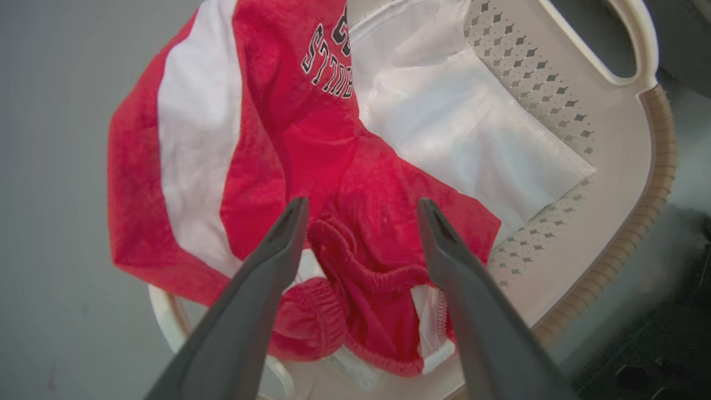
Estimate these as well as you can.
which is nearer, point column 246, row 279 or point column 184, row 36 -> point column 246, row 279
I'm checking: point column 113, row 63 further than 0.2 m from the camera? -> yes
How far from the camera would you say point column 75, row 140 is? Measure in metres. -> 0.291 m
What's the 3D distance point column 184, row 36 to point column 246, row 279? Measure in metres. -> 0.125 m
Estimate the camera's range to point column 423, row 163. Measure in metres. -> 0.259 m
How far does the camera sit from point column 380, row 340? Measure in metres. -> 0.176 m
